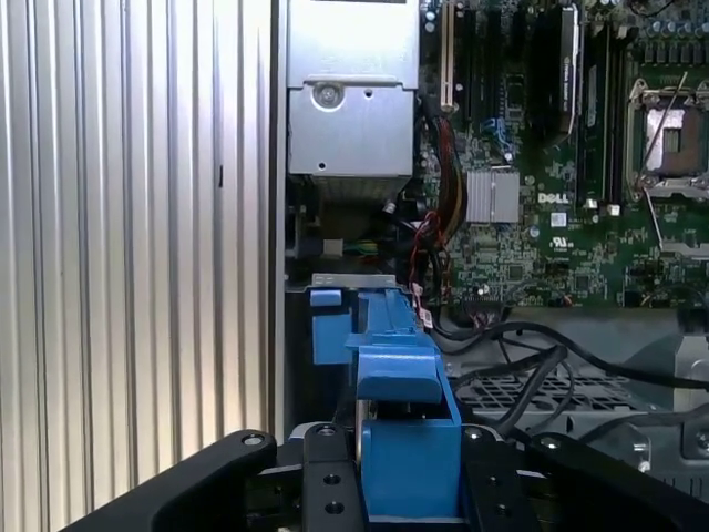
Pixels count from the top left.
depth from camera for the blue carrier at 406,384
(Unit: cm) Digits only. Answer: 10.0
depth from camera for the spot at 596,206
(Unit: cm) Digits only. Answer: 35.6
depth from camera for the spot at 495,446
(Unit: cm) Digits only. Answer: 10.5
